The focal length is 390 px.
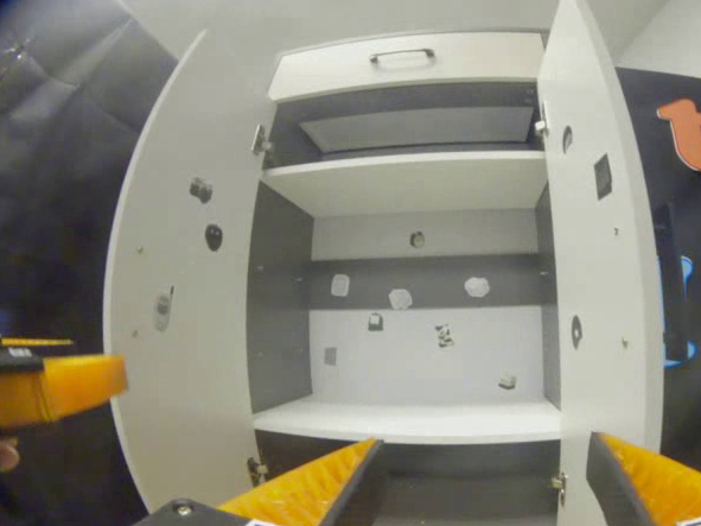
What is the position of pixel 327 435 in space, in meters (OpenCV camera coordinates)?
(-0.048, 0.263, 0.480)

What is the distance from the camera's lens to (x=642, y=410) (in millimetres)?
172

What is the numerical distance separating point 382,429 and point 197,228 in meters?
0.386

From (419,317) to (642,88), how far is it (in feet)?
2.968

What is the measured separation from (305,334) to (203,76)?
559 millimetres

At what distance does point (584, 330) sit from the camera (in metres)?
0.314

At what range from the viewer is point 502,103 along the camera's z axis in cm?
56.9

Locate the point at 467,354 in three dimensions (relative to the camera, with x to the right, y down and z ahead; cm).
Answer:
(22.2, 20.3, 69.2)

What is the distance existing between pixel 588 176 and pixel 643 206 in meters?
0.105

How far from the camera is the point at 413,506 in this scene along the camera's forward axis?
560 mm

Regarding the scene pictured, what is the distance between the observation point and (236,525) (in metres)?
0.076

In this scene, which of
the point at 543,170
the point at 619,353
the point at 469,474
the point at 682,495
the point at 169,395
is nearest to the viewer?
the point at 682,495

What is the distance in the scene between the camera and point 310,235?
0.801m

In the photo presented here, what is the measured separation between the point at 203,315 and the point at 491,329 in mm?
521

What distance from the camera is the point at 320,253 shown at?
2.647 feet

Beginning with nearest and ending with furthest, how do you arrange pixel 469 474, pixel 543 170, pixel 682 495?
pixel 682 495 → pixel 543 170 → pixel 469 474

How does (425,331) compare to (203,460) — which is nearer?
(203,460)

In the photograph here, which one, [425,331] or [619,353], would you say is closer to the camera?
[619,353]

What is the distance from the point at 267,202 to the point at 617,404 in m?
0.587

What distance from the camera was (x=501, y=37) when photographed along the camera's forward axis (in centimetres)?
53.0

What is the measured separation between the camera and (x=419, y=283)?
0.744 meters

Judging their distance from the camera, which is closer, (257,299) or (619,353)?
(619,353)

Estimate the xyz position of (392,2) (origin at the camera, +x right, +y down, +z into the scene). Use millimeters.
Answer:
(49, -1393, 1418)
